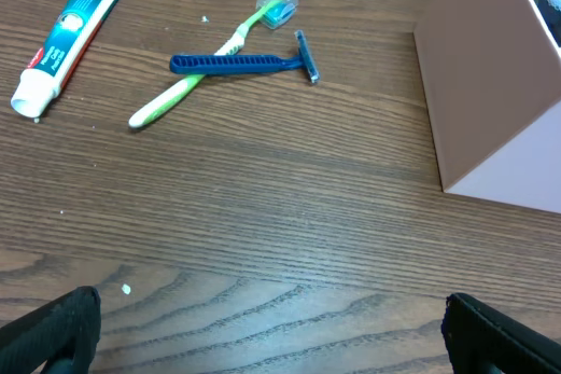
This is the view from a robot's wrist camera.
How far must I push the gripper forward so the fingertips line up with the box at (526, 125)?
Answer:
The box at (526, 125): 4.3 in.
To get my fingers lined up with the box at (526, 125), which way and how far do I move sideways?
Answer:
It comes to 5.3 in to the right.
